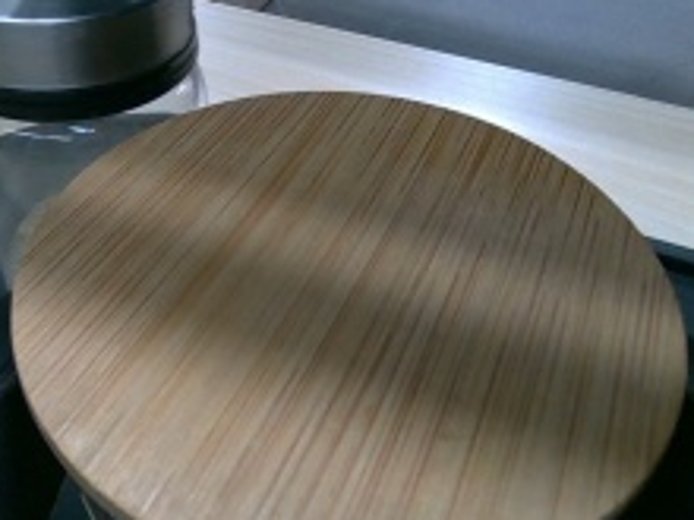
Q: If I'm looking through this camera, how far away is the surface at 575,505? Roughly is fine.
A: Roughly 6 centimeters from the viewpoint.
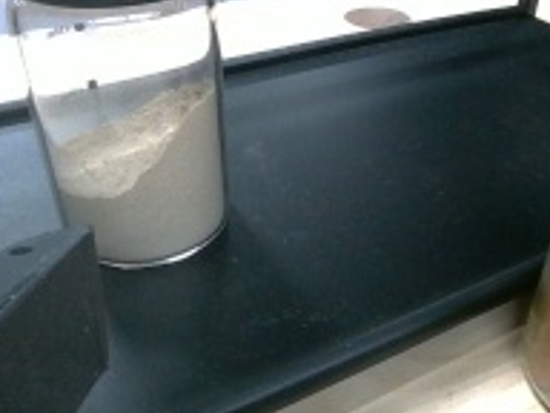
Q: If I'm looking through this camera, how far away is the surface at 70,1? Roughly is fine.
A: Roughly 20 centimeters from the viewpoint.
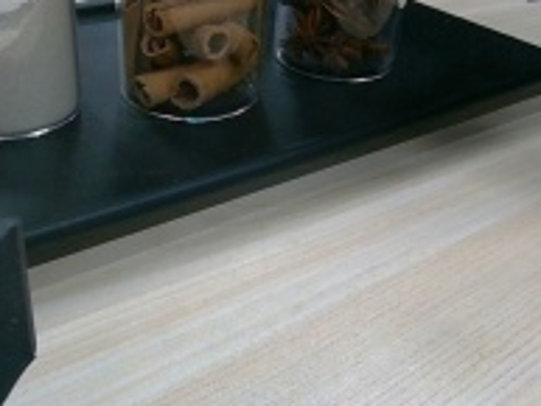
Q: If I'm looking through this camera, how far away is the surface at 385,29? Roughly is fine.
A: Roughly 35 centimeters from the viewpoint.
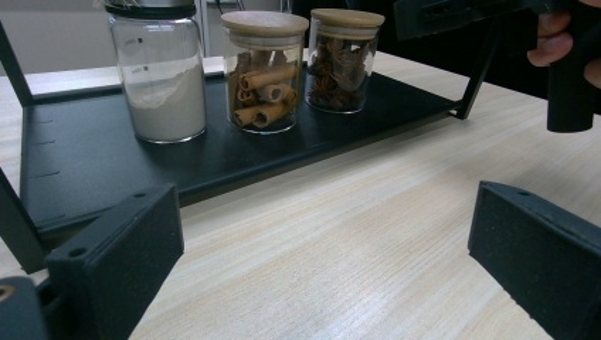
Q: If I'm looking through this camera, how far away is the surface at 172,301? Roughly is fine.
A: Roughly 16 centimeters from the viewpoint.
